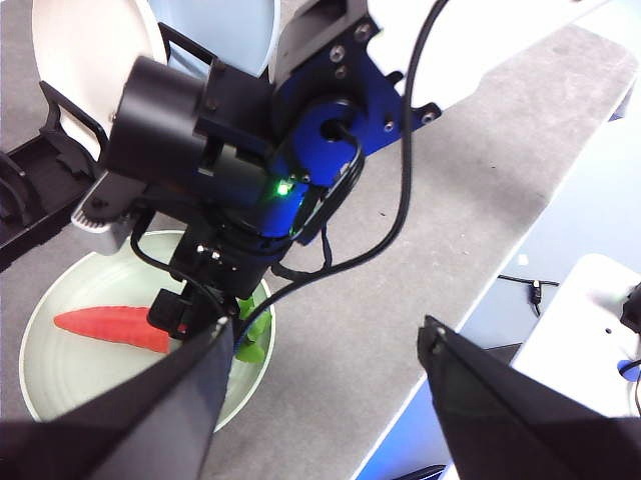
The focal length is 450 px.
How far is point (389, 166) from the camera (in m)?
0.52
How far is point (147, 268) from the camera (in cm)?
43.0
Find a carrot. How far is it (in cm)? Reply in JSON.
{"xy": [112, 324], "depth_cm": 37.2}
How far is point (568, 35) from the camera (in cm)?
68.5
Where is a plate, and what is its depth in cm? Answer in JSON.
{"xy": [67, 367], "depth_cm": 37.4}
